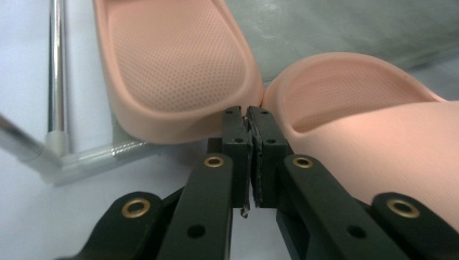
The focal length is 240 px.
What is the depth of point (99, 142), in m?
0.139
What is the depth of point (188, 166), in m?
0.136
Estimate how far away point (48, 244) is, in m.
0.112
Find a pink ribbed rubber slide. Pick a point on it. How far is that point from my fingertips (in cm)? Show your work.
Where the fingertips would meet: pixel (249, 145), depth ≈ 11.4 cm
Pink ribbed rubber slide: pixel (181, 68), depth ≈ 11.9 cm
Ahead = object depth - fingertip depth = 11.9 - 11.4 = 0.5 cm
Right of the fingertips ≈ -3.4 cm
Down from the fingertips ≈ -3.9 cm
Distance = sqrt(ahead^2 + right^2 + down^2) = sqrt(0.5^2 + (-3.4)^2 + (-3.9)^2) = 5.2 cm
